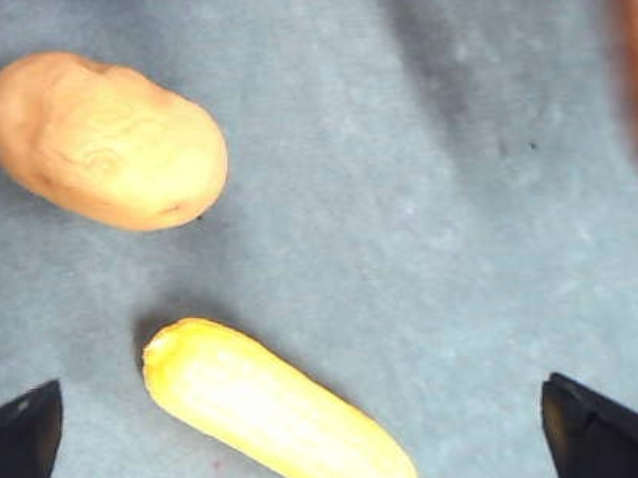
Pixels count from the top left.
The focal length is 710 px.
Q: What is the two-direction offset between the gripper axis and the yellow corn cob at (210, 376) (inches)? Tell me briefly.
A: Move the gripper 1.4 inches left and 2.7 inches down.
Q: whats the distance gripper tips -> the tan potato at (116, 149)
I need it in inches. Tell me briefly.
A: It measures 6.4 inches.
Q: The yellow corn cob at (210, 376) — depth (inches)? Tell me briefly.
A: Its depth is about 10.8 inches.
